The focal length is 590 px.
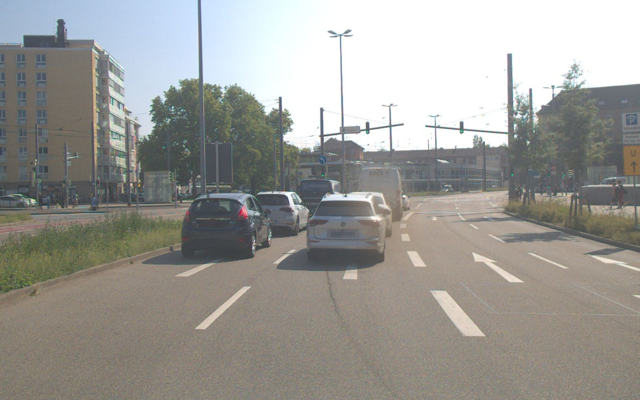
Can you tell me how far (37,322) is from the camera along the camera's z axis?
682 centimetres

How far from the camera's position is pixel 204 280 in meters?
10.1

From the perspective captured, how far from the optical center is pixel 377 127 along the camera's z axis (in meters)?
43.7

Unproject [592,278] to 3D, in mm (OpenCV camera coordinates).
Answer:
(4871, 1334, 10543)

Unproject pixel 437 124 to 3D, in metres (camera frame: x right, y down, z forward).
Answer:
(8.65, -5.29, 43.25)

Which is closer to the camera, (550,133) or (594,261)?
(594,261)

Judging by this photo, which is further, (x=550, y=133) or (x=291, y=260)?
(x=550, y=133)

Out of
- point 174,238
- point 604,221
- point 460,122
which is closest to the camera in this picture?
point 174,238

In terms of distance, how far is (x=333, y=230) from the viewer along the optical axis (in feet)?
40.5

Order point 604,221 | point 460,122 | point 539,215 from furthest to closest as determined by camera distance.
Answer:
point 460,122, point 539,215, point 604,221

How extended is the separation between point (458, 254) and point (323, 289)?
6.03 meters

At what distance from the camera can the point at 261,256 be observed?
1376 centimetres

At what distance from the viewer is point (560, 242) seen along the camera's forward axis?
57.3ft

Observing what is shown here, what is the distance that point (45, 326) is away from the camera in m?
6.48

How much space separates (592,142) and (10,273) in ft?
67.1

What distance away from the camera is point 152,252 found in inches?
534

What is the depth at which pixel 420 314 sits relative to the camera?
739 centimetres

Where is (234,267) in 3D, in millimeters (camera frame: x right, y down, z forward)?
(-1691, 1281, 11643)

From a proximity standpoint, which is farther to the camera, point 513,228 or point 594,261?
point 513,228

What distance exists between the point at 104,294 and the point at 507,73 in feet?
129

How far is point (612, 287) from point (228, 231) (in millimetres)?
7641

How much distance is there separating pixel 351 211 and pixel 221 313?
5581 mm

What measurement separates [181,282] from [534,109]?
29.5 metres
